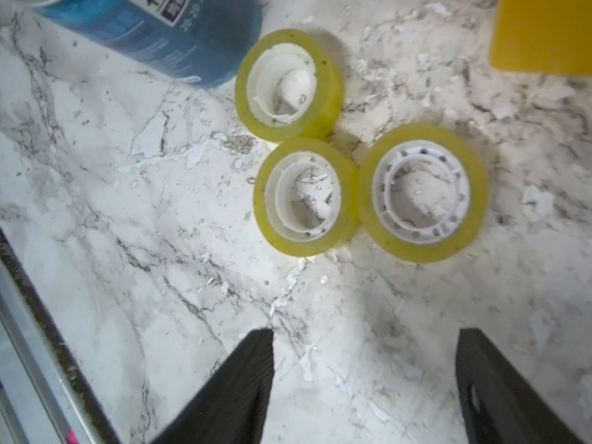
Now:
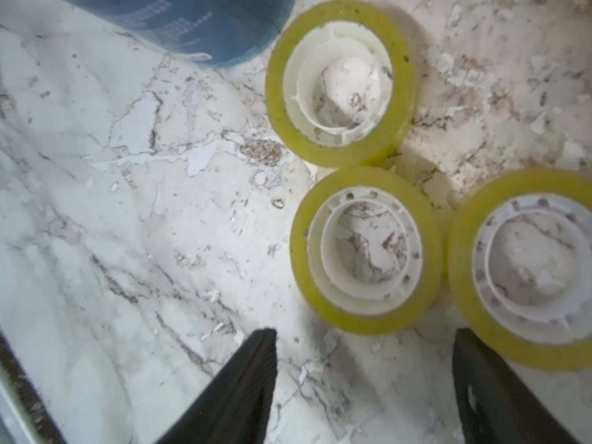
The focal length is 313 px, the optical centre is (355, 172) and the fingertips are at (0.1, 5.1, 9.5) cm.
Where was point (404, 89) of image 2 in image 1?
[323, 82]
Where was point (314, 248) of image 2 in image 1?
[270, 201]
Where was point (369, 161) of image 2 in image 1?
[305, 133]
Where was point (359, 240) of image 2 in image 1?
[309, 199]
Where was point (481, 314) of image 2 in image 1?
[381, 230]
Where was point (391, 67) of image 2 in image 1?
[315, 69]
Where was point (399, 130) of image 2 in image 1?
[322, 110]
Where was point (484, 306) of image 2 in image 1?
[384, 226]
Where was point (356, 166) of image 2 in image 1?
[295, 138]
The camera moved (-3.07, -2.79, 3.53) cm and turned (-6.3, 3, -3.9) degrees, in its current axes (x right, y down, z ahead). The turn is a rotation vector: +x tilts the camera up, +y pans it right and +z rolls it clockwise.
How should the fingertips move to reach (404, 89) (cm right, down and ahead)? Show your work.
Match in image 1: (323, 82)
Lens distortion: small
Without the rotation = (323, 82) rotated by (6.3, -3, 3.9) degrees = (312, 40)
Disparity in x = 312 - 404 = -92 px
Pixels from centre = 312 - 355 = -43 px
Depth = (focal length × move right - pixels from centre × move ahead) / disparity = (313 × (-3.07) - (-43) × 3.53) / (-92) = (-960.91 - (-151.79)) / (-92) = -809.12 / (-92) = 8.8 cm
Right of the camera = (x - centre x) × depth / focal length = (404 - 355) × 8.8 / 313 = 1.4 cm
Down from the camera = (y - centre y) × depth / focal length = (89 - 172) × 8.8 / 313 = -2.3 cm
From the fingertips = (right, down, depth) - fingertips = (1.4, -2.3, 8.8) - (0.1, 5.1, 9.5) = (1.3, -7.4, -0.7) cm
Is that point where the fingertips would close? no
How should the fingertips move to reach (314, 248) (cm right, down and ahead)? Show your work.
Match in image 1: (270, 201)
Lens distortion: small
Without the rotation = (270, 201) rotated by (6.3, -3, 3.9) degrees = (252, 160)
Disparity in y = 160 - 248 = -88 px
Pixels from centre = 160 - 172 = -12 px
Depth = (focal length × move down - pixels from centre × move ahead) / disparity = (313 × (-2.79) - (-12) × 3.53) / (-88) = (-873.27 - (-42.36)) / (-88) = -830.91 / (-88) = 9.4 cm
Right of the camera ≈ -1.3 cm
Down from the camera ≈ 2.1 cm
From the fingertips = (right, down, depth) - fingertips = (-1.3, 2.1, 9.4) - (0.1, 5.1, 9.5) = (-1.4, -3.0, -0.1) cm
Is that point where the fingertips would close? no
